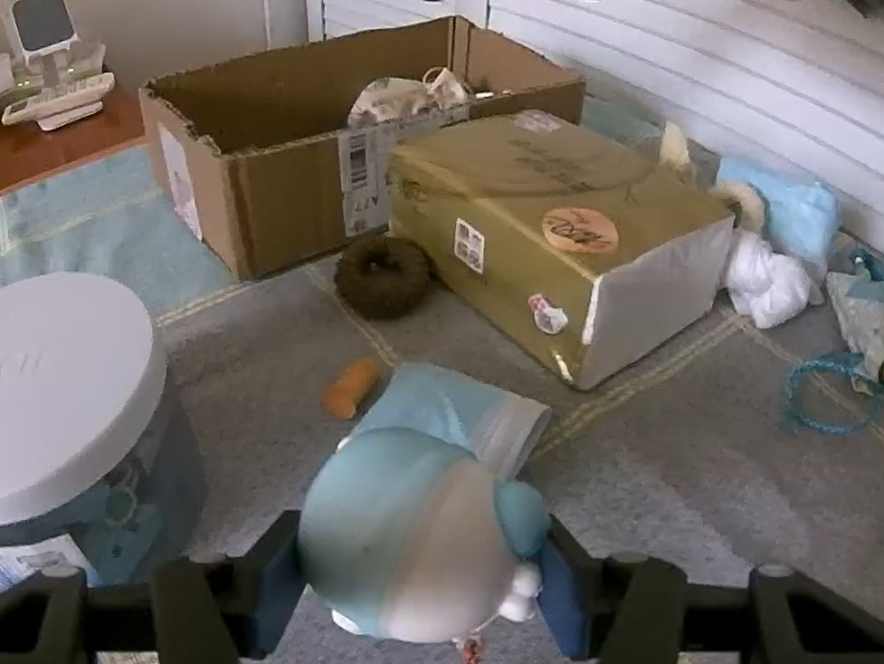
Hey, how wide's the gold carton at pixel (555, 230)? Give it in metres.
0.145 metres wide.
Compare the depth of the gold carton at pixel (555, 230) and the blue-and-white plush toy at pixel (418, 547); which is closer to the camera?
Going with the blue-and-white plush toy.
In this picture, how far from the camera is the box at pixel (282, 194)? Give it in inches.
I'd say 11.7 inches.
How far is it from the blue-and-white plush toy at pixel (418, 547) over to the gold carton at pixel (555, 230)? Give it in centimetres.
Around 15.7 centimetres.
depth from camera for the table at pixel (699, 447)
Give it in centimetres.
24.6 centimetres.
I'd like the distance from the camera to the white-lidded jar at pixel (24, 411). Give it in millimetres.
The white-lidded jar at pixel (24, 411) sits about 169 millimetres away.
